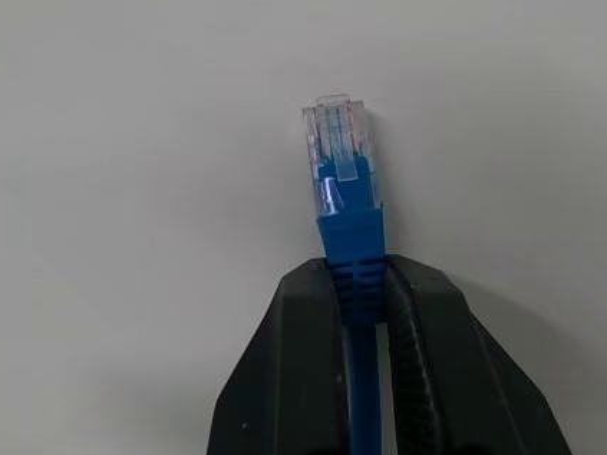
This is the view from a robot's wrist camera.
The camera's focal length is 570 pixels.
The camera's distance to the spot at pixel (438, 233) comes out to 0.10 m.
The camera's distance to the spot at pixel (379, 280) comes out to 0.09 m.
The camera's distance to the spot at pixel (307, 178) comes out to 0.10 m.
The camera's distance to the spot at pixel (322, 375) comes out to 0.07 m.
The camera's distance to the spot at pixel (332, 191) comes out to 0.09 m.
